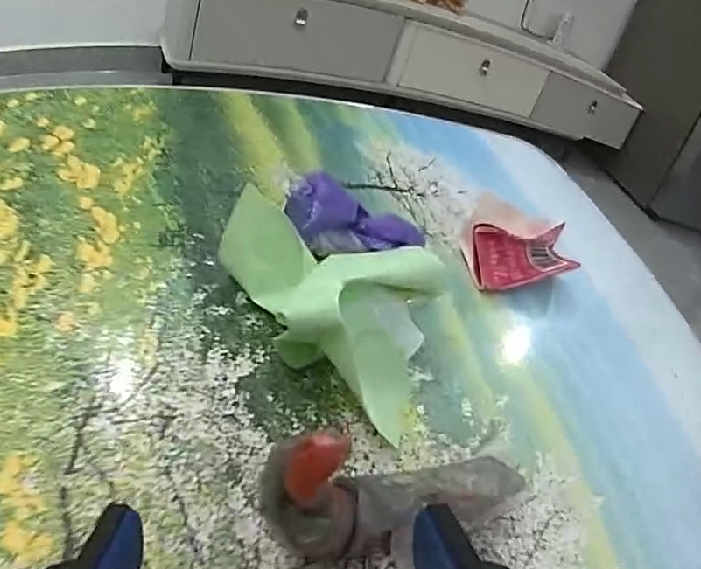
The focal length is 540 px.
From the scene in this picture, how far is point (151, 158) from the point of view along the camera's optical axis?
11.21 inches

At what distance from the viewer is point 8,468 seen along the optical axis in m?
0.134

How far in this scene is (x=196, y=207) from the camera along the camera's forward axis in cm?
26.1

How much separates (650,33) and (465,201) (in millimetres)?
2256

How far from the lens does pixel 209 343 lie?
198 mm

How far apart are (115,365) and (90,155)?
0.505 feet

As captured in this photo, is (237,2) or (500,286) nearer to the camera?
(500,286)

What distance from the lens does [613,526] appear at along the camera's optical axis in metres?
0.191

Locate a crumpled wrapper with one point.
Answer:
(337,497)

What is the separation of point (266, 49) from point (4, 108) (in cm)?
120.2

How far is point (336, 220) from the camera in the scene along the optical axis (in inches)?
9.30

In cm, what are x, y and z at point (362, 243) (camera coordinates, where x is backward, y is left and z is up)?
(-24.5, -0.6, 1.9)

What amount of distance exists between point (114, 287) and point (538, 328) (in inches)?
8.22

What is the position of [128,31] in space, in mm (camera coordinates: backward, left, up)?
(-1452, 654, 821)

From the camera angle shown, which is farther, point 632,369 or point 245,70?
point 245,70

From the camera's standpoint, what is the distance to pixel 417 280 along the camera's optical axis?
20.7cm

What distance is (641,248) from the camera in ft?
5.686

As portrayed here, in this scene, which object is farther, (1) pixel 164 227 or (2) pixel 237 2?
(2) pixel 237 2
